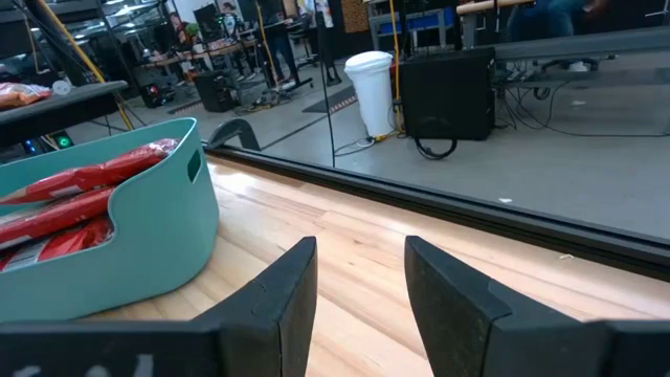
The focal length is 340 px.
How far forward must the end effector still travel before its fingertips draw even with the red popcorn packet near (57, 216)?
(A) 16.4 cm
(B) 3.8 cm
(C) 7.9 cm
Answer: (A) 16.4 cm
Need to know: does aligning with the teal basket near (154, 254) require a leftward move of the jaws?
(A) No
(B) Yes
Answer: (B) Yes
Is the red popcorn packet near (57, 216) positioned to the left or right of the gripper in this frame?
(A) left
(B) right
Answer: (A) left
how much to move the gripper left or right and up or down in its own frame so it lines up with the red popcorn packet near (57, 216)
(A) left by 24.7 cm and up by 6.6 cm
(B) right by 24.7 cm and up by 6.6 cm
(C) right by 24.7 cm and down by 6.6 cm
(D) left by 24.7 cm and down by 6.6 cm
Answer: (D) left by 24.7 cm and down by 6.6 cm
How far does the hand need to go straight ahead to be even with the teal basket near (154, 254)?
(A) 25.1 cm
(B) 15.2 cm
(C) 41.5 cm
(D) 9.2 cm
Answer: (B) 15.2 cm
